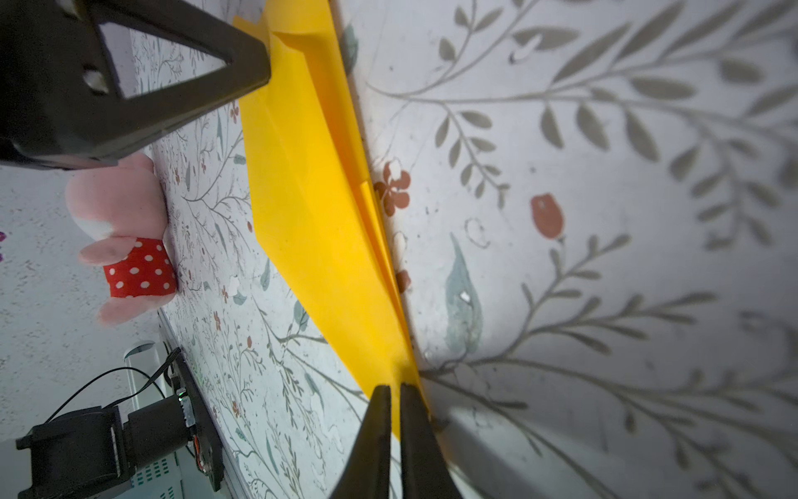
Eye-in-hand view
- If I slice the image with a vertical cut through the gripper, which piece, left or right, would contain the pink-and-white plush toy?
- Left
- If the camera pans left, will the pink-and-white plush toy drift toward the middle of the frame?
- Yes
